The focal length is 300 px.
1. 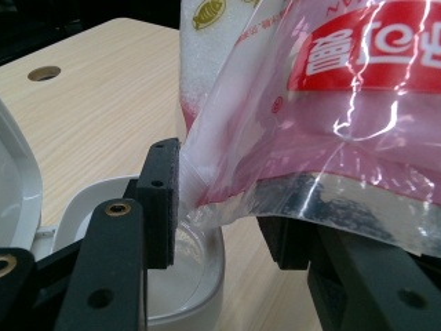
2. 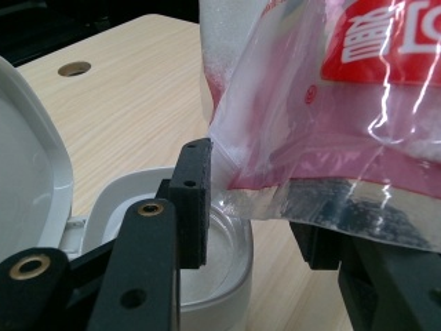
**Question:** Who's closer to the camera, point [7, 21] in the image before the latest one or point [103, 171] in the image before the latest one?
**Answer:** That would be point [103, 171] in the image before the latest one.

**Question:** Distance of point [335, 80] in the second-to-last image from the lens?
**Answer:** It's 0.07 m away.

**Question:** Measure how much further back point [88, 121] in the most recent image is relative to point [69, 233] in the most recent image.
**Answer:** Point [88, 121] in the most recent image sits 0.23 m further back.

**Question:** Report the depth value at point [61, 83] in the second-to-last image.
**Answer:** It's about 0.42 m away.

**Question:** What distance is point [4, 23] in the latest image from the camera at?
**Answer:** I'd estimate 1.17 m.

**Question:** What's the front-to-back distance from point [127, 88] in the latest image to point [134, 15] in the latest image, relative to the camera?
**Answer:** My estimate is 0.92 m.

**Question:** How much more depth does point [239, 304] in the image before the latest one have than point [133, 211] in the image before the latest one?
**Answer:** 0.14 m.

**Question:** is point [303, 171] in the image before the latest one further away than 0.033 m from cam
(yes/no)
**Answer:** yes

